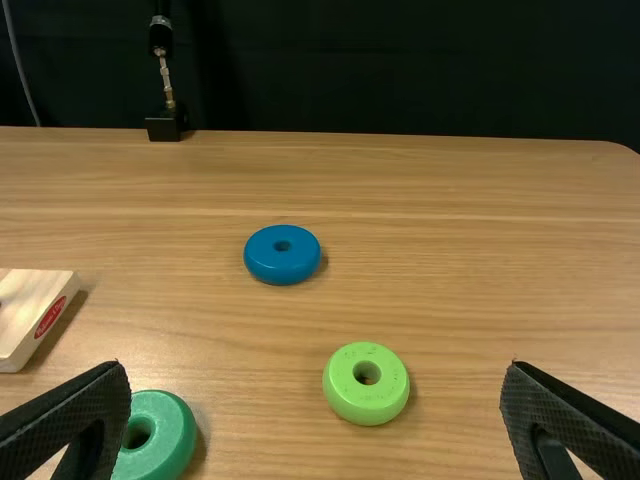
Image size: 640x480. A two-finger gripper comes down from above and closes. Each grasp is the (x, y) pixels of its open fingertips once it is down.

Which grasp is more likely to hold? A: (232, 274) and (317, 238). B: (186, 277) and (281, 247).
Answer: A

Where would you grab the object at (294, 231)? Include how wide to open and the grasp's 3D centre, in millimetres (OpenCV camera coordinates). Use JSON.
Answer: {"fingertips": [[233, 262], [332, 258]], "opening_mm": 88, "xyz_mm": [-27, 16, 348]}

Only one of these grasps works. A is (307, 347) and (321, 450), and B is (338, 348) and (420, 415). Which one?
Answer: B

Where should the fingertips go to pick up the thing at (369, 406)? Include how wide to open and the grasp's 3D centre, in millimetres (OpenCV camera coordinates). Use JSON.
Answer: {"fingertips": [[307, 377], [424, 404]], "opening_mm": 75, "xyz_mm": [32, 95, 246]}

